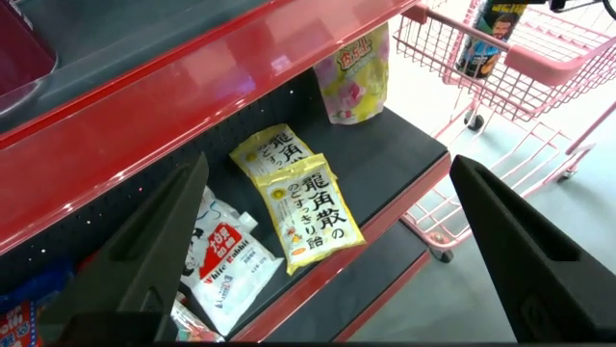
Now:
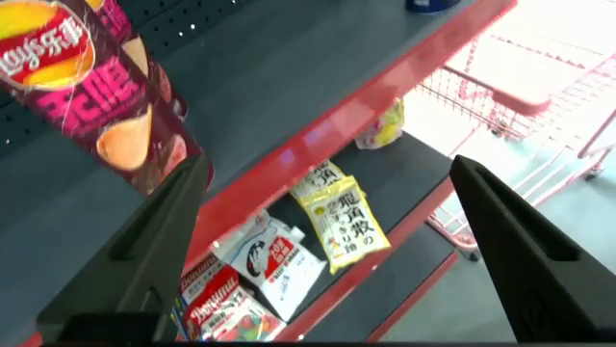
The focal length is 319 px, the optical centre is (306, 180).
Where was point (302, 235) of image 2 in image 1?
[254, 224]
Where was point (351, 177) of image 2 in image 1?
[320, 155]
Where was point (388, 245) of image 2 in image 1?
[362, 240]
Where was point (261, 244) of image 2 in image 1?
[198, 232]
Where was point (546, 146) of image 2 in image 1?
[524, 143]
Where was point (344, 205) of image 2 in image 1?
[309, 189]
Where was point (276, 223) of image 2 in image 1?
[221, 206]
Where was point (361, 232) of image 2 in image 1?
[329, 223]
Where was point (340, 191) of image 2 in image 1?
[305, 171]
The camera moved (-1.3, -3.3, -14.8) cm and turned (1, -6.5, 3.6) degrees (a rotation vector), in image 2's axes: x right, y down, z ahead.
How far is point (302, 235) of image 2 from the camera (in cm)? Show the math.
Match in image 1: (254, 224)
Lens distortion: small
Without the rotation = (254, 224) rotated by (-1, 6.5, -3.6) degrees = (294, 231)
Disparity in x = 294 − 302 = -8 px, too small to triangulate
Estimated depth ≈ 69.1 cm
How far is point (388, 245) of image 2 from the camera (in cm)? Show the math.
Match in image 1: (362, 240)
Lens distortion: small
Without the rotation = (362, 240) rotated by (-1, 6.5, -3.6) degrees = (404, 243)
Disparity in x = 404 − 388 = 16 px
Pixels from centre = 404 − 306 = 98 px
Depth = (focal length × move right − pixels from centre × move ahead) ÷ disparity = (319 × (-1.3) − 98 × (-14.8)) ÷ 16 = (-414.7 − (-1450.4)) ÷ 16 = 1035.7 ÷ 16 = 64.7 cm
